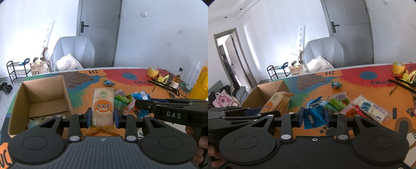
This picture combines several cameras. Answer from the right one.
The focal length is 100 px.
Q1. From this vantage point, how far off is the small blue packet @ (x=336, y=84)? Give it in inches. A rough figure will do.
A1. Close to 16 in.

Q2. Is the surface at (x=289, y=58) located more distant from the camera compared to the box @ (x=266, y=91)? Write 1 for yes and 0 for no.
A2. 1

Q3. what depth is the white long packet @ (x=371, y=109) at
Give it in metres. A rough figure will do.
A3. Maybe 0.24 m.

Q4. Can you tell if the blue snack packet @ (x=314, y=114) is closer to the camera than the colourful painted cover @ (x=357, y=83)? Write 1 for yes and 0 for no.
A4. 1

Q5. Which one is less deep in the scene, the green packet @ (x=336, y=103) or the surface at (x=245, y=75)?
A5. The nearer one is the green packet @ (x=336, y=103).

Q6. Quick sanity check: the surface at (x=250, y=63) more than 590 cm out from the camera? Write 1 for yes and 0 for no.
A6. 0

